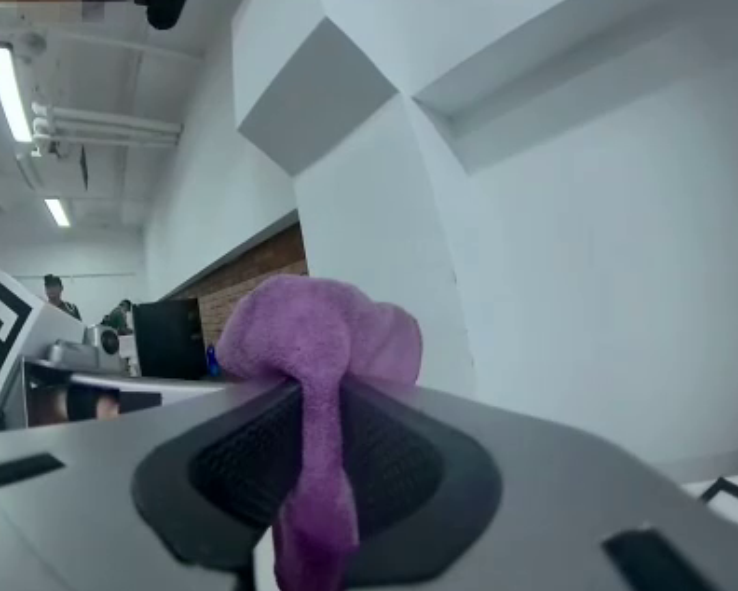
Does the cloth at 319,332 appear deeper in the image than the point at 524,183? no
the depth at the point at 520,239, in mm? 550 millimeters
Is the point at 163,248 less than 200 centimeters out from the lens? no
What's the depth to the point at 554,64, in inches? 16.0 inches
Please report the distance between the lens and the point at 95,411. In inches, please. 4.2 inches
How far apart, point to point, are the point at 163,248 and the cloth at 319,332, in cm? 354.1 centimeters
